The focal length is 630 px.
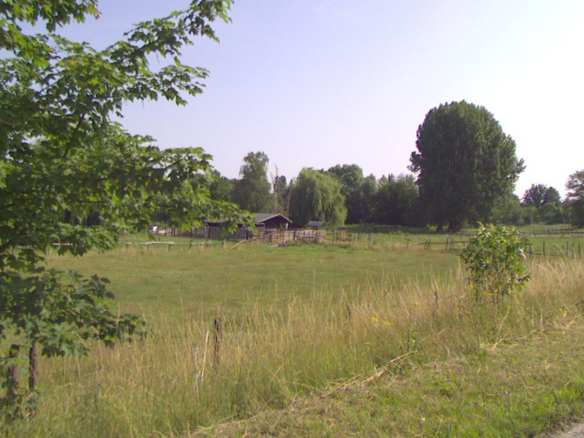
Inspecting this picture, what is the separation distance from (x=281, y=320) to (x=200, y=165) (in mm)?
16018

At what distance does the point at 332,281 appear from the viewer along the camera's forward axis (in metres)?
34.1

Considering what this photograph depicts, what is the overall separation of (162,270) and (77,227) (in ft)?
111

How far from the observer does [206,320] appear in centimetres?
1955

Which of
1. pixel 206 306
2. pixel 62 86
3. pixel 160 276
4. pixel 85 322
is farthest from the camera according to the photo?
pixel 160 276

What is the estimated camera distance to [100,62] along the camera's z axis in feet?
14.7

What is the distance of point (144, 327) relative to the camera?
60.2 ft

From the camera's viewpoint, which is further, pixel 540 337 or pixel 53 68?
pixel 540 337

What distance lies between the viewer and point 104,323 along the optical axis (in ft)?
62.8

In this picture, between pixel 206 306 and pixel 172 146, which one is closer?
pixel 172 146

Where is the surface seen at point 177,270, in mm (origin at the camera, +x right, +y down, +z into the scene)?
(-7173, 3121, 38437)

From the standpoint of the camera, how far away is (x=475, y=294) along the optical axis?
8.90 m

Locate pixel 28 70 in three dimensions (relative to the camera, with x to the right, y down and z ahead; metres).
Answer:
(-1.89, -1.03, 4.29)

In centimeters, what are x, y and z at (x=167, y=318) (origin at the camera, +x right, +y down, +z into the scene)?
(-407, 315, 2012)

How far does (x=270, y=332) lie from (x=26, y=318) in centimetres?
887

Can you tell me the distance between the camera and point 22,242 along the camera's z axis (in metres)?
5.31

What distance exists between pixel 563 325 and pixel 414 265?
117 ft

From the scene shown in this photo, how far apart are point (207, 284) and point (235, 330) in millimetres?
13681

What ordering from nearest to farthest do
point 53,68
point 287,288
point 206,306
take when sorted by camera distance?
point 53,68, point 206,306, point 287,288

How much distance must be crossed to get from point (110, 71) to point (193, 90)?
3.22 ft

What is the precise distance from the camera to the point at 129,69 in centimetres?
515

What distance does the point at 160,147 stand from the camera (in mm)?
4184

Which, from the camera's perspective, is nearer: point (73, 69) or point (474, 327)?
point (73, 69)
